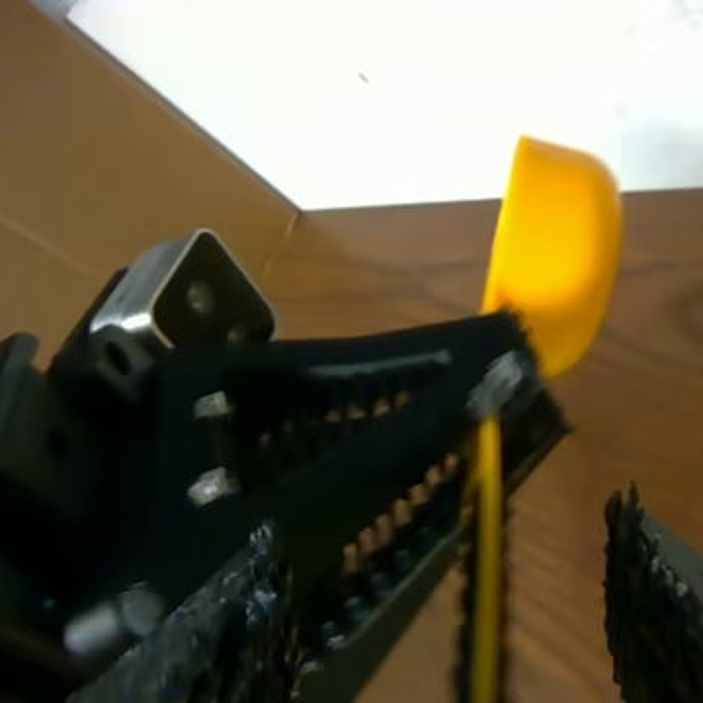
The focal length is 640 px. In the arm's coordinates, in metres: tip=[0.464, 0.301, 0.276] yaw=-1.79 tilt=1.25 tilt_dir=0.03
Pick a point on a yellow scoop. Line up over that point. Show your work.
Yellow scoop: at (557, 235)
Going straight down, the gripper lands: right of the picture
Offset right in the picture: about 0.028 m (as if seen from straight overhead; perspective puts the point's pixel left of the landing spot)
Offset up in the picture: about 0.074 m
Picture right, in the arm's axes = (cos(yaw), sin(yaw)) = (cos(-1.79), sin(-1.79)) = (-0.217, -0.976)
Picture up, in the arm's axes = (-sin(yaw), cos(yaw)) = (0.976, -0.217)
Move = offset right * picture right + offset up * picture up = 0.028 * (-0.217, -0.976) + 0.074 * (0.976, -0.217) = (0.066, -0.043) m
Target = tip + move = (0.464, 0.301) + (0.066, -0.043) = (0.530, 0.258) m
Distance to move = sqrt(0.066^2 + (-0.043)^2) = 0.079 m
Lined up before the move (within 0.02 m)? 0.079 >= 0.02, so no
